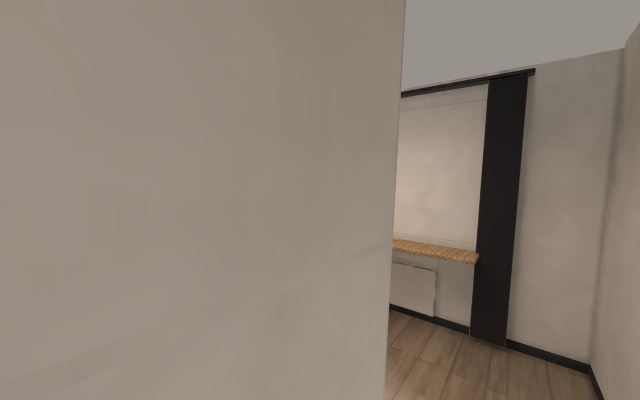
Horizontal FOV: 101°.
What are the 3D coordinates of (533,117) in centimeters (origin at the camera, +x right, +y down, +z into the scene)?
(207.1, -80.0, 255.9)

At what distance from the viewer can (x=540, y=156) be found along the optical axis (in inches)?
99.84

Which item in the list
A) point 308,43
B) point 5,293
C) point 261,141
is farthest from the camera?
point 308,43

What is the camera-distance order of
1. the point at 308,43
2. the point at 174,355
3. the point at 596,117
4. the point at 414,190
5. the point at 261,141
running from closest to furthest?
the point at 174,355 < the point at 261,141 < the point at 308,43 < the point at 596,117 < the point at 414,190

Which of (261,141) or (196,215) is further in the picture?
(261,141)

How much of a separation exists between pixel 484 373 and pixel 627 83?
8.655ft

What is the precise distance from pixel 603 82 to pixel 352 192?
328.0cm

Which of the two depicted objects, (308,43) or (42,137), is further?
(308,43)

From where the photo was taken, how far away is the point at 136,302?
0.125m

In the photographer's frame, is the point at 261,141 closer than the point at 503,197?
Yes

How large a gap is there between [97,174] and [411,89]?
3.629 m

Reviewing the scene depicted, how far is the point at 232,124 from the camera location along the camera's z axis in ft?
0.525

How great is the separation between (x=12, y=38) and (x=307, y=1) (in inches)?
7.07

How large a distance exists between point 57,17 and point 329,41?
7.25 inches

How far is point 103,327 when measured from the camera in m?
0.116

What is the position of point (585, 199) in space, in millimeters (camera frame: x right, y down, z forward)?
(2374, -4, 2359)

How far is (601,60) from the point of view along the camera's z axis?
2275 mm

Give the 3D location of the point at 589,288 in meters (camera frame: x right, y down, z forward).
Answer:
(2.412, 0.792, 2.361)

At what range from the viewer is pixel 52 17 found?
97 millimetres

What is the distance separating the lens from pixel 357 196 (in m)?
0.290

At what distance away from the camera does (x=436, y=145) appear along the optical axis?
121.87 inches

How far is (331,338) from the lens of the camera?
26.7 cm

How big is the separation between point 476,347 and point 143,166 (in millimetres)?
3456
